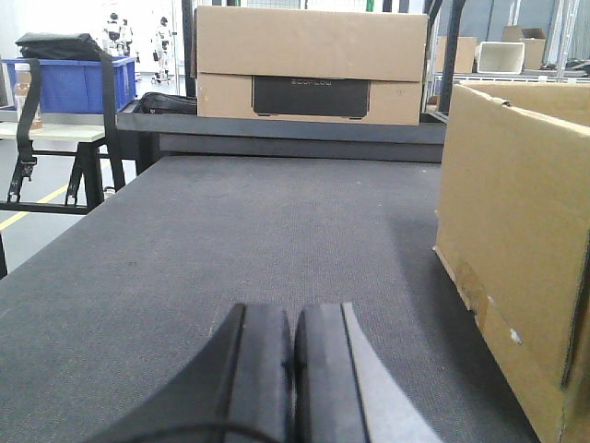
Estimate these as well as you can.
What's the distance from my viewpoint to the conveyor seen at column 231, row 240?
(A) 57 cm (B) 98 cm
A
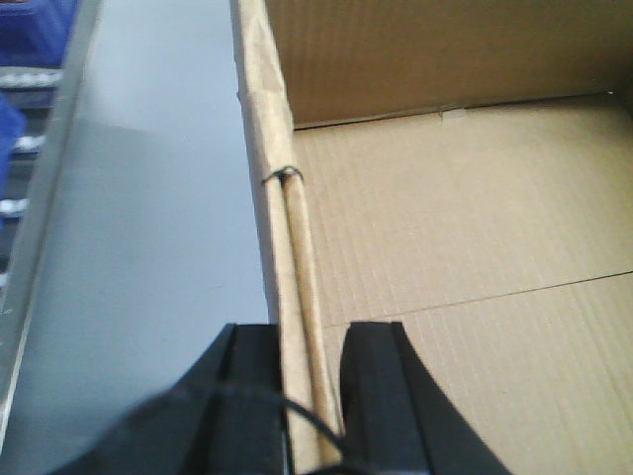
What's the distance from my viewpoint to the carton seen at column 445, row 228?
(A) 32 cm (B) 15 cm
A
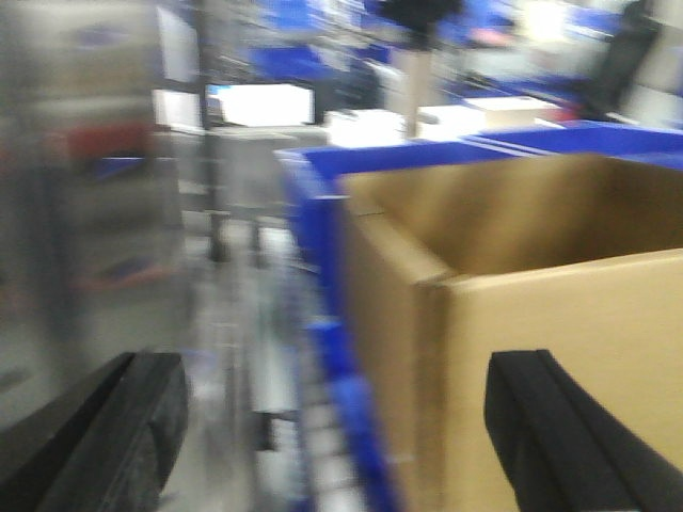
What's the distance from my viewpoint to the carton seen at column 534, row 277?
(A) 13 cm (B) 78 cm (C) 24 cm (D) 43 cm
C
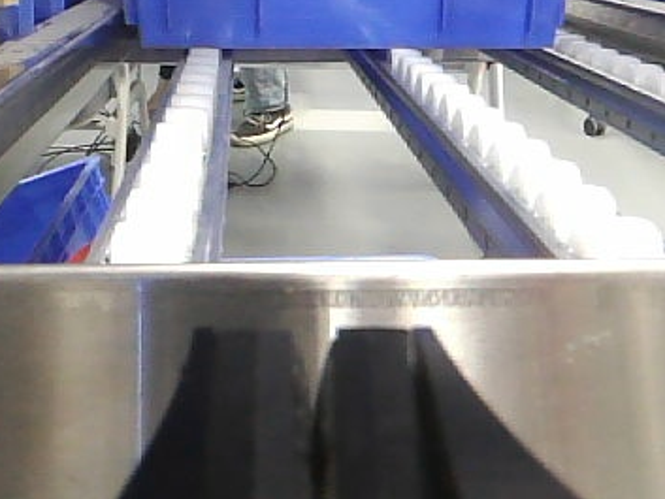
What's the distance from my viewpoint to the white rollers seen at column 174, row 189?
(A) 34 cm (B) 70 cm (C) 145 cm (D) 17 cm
A
